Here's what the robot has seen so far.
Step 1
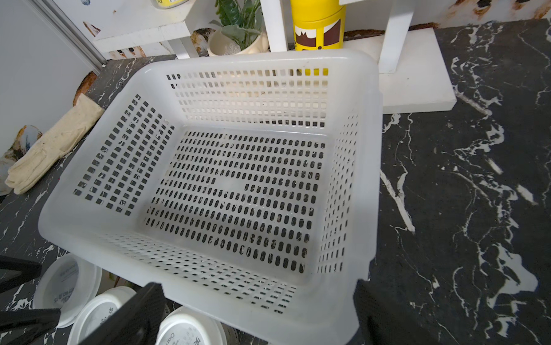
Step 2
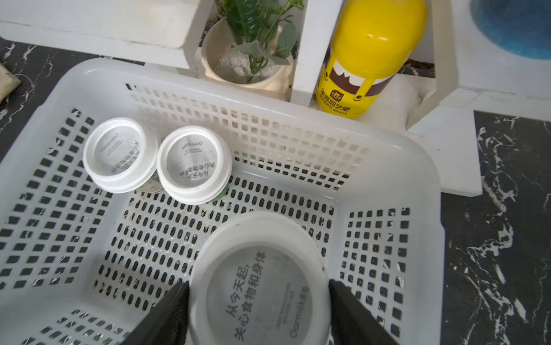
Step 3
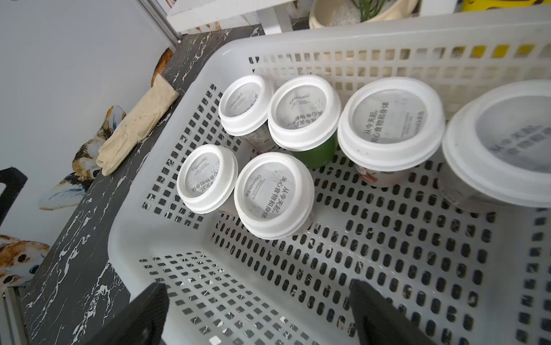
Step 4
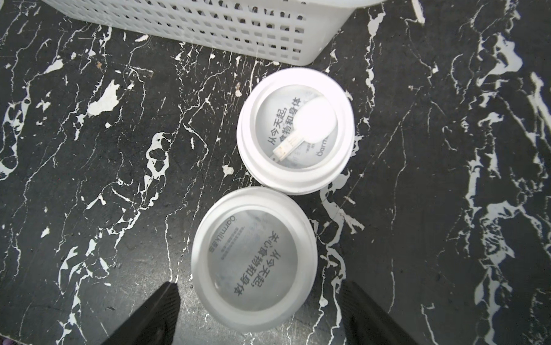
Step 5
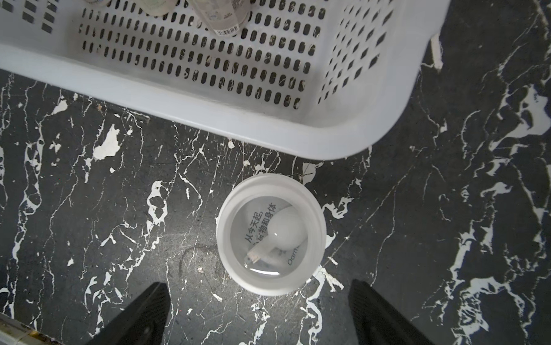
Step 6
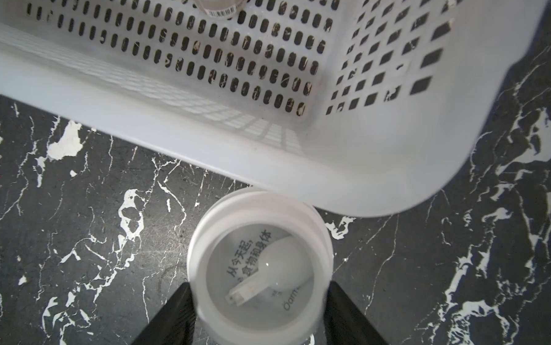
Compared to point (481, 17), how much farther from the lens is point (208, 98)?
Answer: 88 mm
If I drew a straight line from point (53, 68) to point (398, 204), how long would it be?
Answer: 135 mm
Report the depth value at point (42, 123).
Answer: 167 mm
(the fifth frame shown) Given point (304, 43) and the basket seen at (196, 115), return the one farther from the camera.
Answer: point (304, 43)
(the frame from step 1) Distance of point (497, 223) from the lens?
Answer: 231 mm
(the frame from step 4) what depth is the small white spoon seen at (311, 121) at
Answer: 129 mm
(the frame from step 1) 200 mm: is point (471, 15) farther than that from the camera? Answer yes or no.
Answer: yes
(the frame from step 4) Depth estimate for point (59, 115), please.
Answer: 197 mm
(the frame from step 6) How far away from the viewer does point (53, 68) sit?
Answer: 71 mm
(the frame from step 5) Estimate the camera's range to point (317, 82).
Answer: 192 mm
